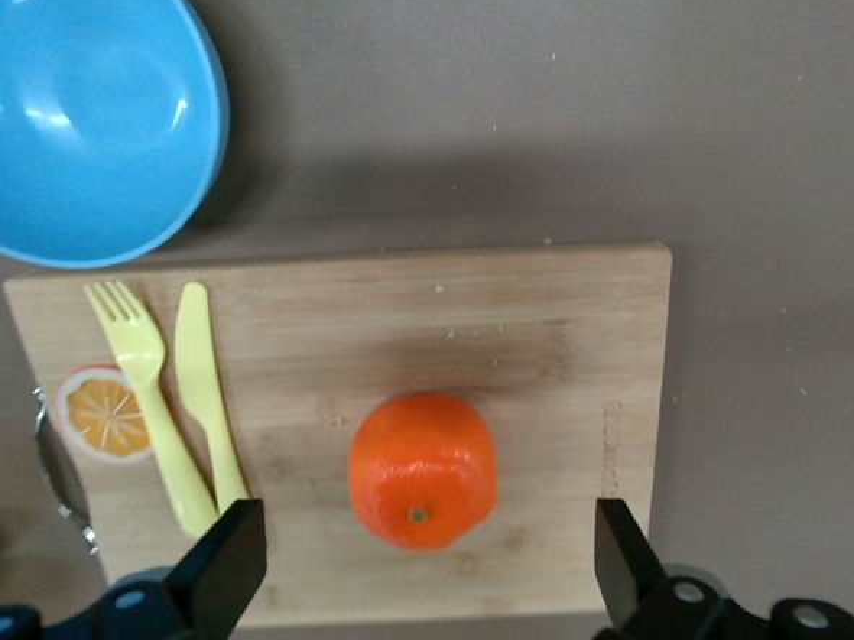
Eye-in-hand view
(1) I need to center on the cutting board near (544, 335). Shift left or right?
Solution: Right
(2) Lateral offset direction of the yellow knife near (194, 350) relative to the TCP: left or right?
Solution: Left
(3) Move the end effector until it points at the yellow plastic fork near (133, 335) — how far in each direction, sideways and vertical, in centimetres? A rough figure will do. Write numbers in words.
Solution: Left sixteen centimetres; up three centimetres
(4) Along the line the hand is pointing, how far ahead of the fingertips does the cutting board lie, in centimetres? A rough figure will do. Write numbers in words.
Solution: Thirteen centimetres
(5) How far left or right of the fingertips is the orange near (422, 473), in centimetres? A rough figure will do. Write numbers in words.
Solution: Left one centimetre
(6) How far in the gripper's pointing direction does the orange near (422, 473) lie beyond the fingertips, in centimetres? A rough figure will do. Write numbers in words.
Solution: Nine centimetres
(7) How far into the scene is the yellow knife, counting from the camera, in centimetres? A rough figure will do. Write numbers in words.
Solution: Twenty-eight centimetres
